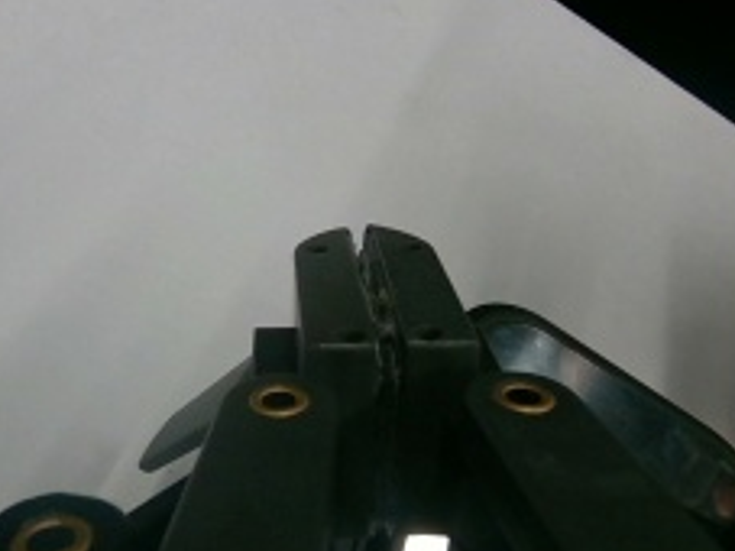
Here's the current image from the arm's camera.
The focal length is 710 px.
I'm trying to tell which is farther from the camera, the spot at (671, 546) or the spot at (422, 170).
spot at (422, 170)

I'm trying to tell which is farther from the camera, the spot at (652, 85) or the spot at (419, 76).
spot at (652, 85)

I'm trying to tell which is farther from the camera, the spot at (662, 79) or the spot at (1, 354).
spot at (662, 79)

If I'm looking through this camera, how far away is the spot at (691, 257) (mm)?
354

